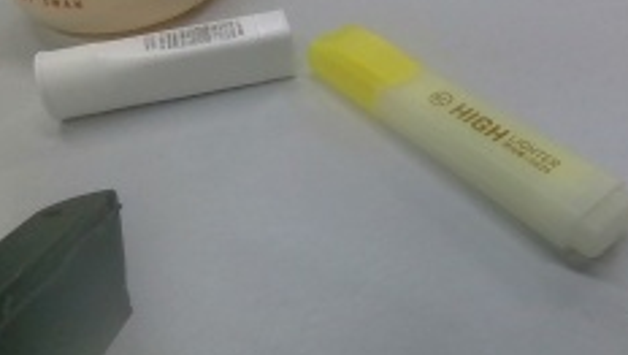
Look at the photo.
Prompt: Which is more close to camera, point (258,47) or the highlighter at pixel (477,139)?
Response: highlighter at pixel (477,139)

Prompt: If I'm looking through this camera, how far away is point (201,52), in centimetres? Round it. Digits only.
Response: 20

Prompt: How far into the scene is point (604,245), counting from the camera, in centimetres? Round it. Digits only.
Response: 14

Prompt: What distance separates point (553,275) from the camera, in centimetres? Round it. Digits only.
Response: 15

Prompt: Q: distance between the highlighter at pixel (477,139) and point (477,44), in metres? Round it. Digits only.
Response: 0.07

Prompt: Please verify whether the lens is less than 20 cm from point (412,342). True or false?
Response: True.

